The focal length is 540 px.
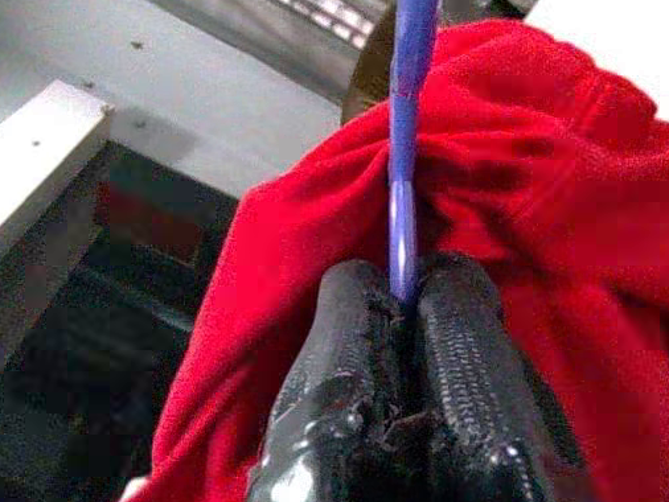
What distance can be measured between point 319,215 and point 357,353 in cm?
4.5

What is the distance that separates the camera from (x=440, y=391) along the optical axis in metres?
0.061

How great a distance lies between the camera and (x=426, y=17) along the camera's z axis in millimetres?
81

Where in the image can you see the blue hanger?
(411, 73)

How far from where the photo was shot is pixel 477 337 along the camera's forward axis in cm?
6.7

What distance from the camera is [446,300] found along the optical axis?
0.076m

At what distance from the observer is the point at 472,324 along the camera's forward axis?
6.9cm

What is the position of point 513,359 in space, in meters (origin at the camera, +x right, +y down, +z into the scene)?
(0.022, 0.013, 0.064)

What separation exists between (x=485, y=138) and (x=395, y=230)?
3.3 cm

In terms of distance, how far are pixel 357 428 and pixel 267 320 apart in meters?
0.049

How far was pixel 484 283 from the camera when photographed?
0.083 m

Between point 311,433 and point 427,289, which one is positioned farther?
point 427,289

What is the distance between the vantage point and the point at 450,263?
8.7cm

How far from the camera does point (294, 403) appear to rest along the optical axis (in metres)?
0.062

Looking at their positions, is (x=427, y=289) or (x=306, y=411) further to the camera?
(x=427, y=289)

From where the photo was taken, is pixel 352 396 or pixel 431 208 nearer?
pixel 352 396

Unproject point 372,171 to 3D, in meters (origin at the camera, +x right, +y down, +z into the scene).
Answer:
(0.008, -0.016, 0.106)
